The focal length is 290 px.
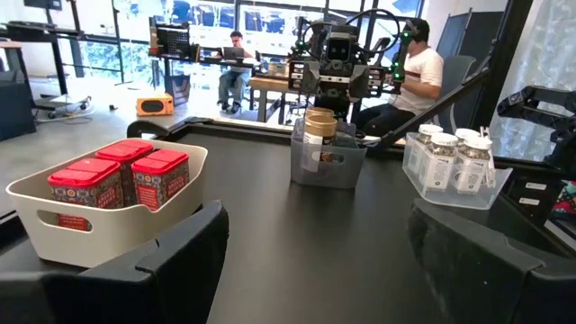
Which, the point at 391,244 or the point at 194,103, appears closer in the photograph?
the point at 391,244

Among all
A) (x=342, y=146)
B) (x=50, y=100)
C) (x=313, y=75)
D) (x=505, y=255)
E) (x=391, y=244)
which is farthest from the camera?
(x=50, y=100)

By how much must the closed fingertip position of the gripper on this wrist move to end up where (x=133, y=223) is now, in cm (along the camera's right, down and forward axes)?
(-16.2, 3.7, 17.0)

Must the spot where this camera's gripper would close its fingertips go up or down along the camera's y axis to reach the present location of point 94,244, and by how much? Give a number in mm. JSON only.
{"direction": "down", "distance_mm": 58}

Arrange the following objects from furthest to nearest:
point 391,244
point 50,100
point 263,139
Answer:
point 50,100, point 263,139, point 391,244

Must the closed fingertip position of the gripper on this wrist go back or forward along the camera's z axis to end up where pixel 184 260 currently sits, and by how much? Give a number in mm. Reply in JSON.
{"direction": "back", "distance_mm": 40}

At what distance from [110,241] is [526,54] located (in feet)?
10.913

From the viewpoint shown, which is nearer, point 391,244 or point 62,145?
point 391,244

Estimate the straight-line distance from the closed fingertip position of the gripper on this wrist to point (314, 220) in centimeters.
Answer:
32.3

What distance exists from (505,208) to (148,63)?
4.081m

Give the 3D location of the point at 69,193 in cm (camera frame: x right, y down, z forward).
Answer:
(-23.1, 2.9, 30.1)

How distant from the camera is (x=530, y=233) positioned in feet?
1.494

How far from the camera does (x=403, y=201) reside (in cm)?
51.1

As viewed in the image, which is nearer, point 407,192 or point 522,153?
point 407,192

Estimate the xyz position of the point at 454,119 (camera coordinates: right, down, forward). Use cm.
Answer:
(42.1, -11.8, 74.3)

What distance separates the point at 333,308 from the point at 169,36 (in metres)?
3.351

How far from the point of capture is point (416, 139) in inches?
24.07

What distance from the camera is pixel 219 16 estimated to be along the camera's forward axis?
133.65 inches

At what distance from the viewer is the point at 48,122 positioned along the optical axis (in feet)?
10.532

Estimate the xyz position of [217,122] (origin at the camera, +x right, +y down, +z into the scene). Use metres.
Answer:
(-0.207, -0.120, 0.825)

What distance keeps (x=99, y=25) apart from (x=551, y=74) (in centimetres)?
466.9

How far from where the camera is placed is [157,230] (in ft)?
1.031

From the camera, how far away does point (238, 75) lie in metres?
3.450

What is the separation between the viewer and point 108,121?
3439 millimetres

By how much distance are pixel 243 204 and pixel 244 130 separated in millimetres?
391

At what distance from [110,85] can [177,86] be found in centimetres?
109.0

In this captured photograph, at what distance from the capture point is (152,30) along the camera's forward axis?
2.949m
